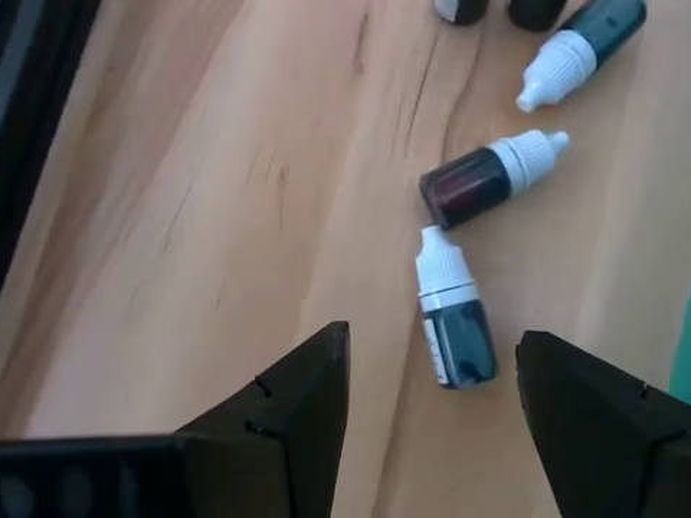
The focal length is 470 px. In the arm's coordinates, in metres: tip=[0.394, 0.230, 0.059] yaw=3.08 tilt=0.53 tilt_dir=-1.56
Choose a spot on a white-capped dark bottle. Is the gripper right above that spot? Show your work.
White-capped dark bottle: pixel (454, 324)
Going straight down, the gripper lands at: (436, 345)
Gap right in the image: about 0.005 m
Gap up in the image: about 0.006 m
Image right, in the arm's axes = (cos(yaw), sin(yaw)) = (cos(3.08), sin(3.08)) = (-0.998, 0.062)
Image up, in the arm's axes = (-sin(yaw), cos(yaw)) = (-0.062, -0.998)
Move = gap right * image right + gap up * image up = 0.005 * (-0.998, 0.062) + 0.006 * (-0.062, -0.998) = (-0.005, -0.006) m
Target = tip + move = (0.394, 0.230) + (-0.005, -0.006) = (0.389, 0.224) m
Length of the move = sqrt((-0.005)^2 + (-0.006)^2) = 0.008 m
Lined up (within 0.02 m)? 0.008 < 0.02, so yes
